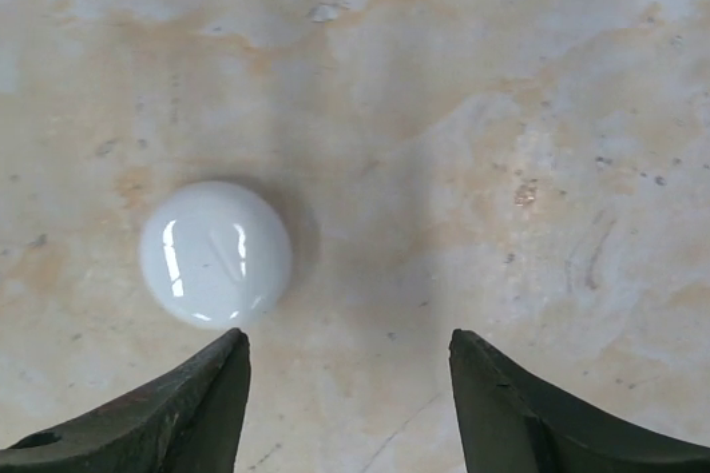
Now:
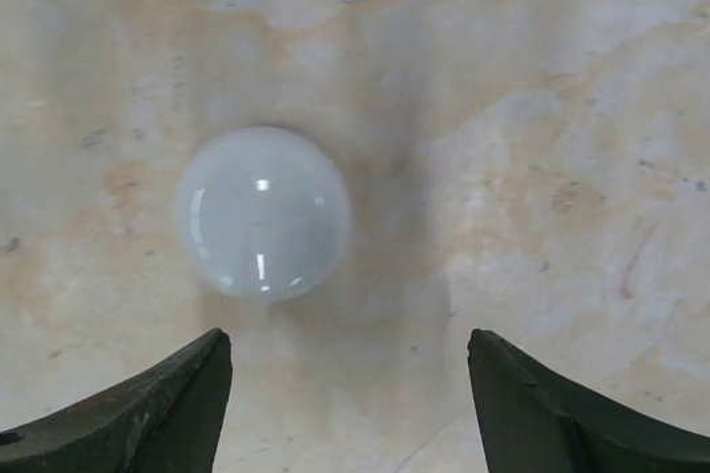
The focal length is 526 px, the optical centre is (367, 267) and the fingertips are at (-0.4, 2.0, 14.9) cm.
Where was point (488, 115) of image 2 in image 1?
[450, 119]
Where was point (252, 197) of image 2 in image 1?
[241, 199]
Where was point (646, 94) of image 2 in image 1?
[600, 94]
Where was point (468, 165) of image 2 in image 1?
[433, 164]
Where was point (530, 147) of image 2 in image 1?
[490, 147]
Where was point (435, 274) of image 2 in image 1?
[407, 266]
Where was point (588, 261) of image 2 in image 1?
[552, 253]
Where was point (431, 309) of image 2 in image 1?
[405, 298]
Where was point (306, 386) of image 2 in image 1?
[295, 368]
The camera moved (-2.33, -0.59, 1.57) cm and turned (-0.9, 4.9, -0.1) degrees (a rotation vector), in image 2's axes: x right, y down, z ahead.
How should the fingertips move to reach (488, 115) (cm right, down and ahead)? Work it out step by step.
Same point in image 1: (450, 119)
Lens distortion: small
With the camera's turn undone = (450, 119) rotated by (0.9, -4.9, 0.1) degrees = (405, 112)
Shift in x = 405 - 488 = -83 px
Pixels from centre = 405 - 367 = 38 px
Depth = (focal length * move right - pixels from centre * move ahead) / shift = (526 * (-2.33) - 38 * 1.57) / (-83) = (-1225.58 - 59.66) / (-83) = -1285.24 / (-83) = 15.5 cm
Right of the camera = (x - centre x) * depth / focal length = (488 - 367) * 15.5 / 526 = 3.6 cm
Down from the camera = (y - centre y) * depth / focal length = (115 - 267) * 15.5 / 526 = -4.5 cm
From the fingertips = (right, down, depth) - fingertips = (3.6, -4.5, 15.5) - (-0.4, 2.0, 14.9) = (4.0, -6.5, 0.6) cm
If I closed now, would that point be between the fingertips? no
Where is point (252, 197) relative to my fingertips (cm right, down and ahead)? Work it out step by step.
Same point in image 1: (241, 199)
Lens distortion: small
With the camera's turn undone = (241, 199) rotated by (0.9, -4.9, 0.1) degrees = (192, 189)
Shift in x = 192 - 252 = -60 px
Pixels from centre = 192 - 367 = -175 px
Depth = (focal length * move right - pixels from centre * move ahead) / shift = (526 * (-2.33) - (-175) * 1.57) / (-60) = (-1225.58 - (-274.75)) / (-60) = -950.83 / (-60) = 15.8 cm
Right of the camera = (x - centre x) * depth / focal length = (252 - 367) * 15.8 / 526 = -3.5 cm
Down from the camera = (y - centre y) * depth / focal length = (197 - 267) * 15.8 / 526 = -2.1 cm
From the fingertips = (right, down, depth) - fingertips = (-3.5, -2.1, 15.8) - (-0.4, 2.0, 14.9) = (-3.1, -4.1, 0.9) cm
If I closed now, would that point be between the fingertips? no
